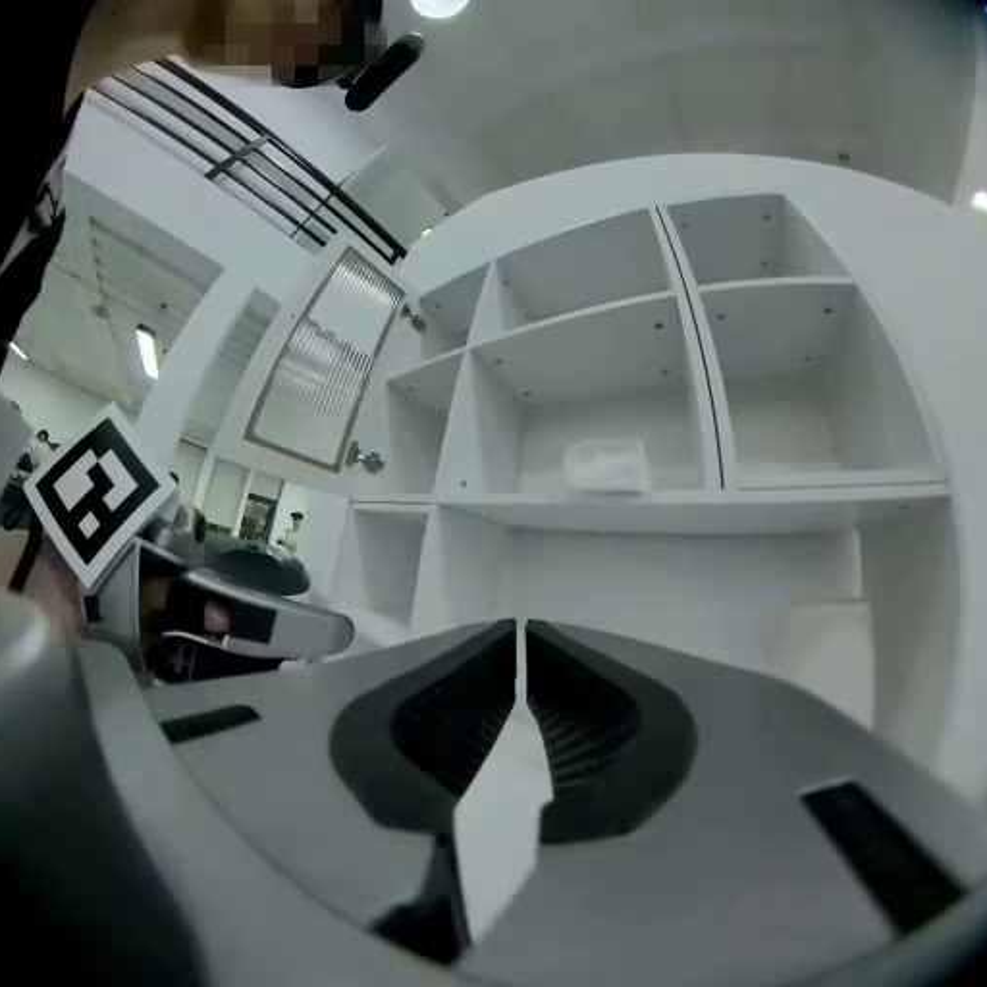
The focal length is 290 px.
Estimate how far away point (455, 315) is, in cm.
85.6
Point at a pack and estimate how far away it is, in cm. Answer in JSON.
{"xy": [608, 465], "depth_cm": 32.8}
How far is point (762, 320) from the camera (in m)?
0.350
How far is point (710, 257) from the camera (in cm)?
49.9
